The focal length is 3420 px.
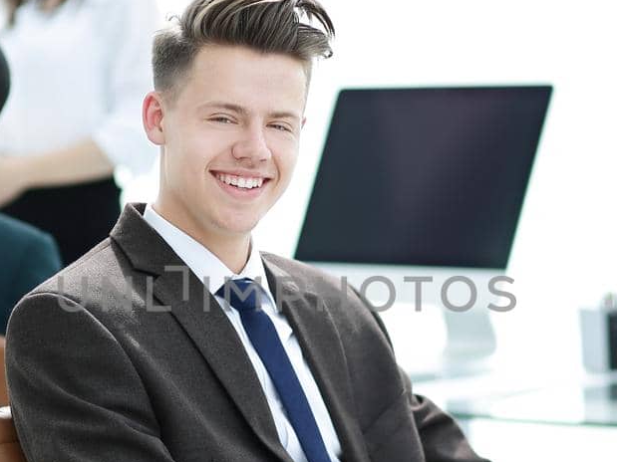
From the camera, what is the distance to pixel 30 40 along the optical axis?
7.20 m

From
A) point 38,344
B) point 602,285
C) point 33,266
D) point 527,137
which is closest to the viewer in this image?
point 38,344

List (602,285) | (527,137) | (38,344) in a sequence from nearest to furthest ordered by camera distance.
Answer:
1. (38,344)
2. (527,137)
3. (602,285)

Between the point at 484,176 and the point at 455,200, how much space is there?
87mm

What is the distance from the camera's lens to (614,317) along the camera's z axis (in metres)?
6.13

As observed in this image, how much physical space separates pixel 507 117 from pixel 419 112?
279 mm

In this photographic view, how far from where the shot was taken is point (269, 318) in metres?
3.76

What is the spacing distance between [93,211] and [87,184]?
59 millimetres

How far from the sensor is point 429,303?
674 centimetres

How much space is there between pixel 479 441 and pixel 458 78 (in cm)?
217

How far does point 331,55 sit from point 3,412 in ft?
1.87

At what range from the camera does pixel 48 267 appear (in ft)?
17.5

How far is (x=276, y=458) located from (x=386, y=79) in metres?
9.44

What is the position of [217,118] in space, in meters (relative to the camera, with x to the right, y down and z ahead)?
(-0.10, -0.12, 3.69)

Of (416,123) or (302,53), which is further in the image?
(416,123)

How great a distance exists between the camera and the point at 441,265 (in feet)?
22.1

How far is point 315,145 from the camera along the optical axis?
14431 mm

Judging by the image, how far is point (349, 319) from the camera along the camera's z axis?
4.01 metres

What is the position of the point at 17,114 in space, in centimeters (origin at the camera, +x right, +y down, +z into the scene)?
(-62, -25, 731)

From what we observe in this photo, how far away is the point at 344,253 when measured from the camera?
7.05 meters

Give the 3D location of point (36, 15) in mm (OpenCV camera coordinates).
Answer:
(-579, -459, 7270)

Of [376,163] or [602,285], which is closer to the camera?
[376,163]

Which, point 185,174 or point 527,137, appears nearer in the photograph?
point 185,174
